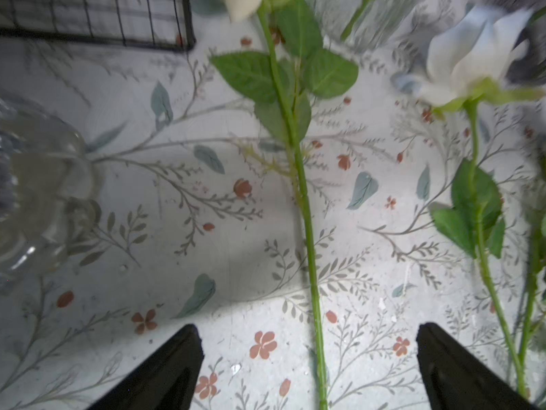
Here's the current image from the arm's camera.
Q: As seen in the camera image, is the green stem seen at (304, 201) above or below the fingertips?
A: Above
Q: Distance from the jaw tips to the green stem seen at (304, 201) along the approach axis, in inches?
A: About 3.1 inches
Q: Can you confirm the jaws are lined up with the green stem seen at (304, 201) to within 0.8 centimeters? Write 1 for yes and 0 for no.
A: 0
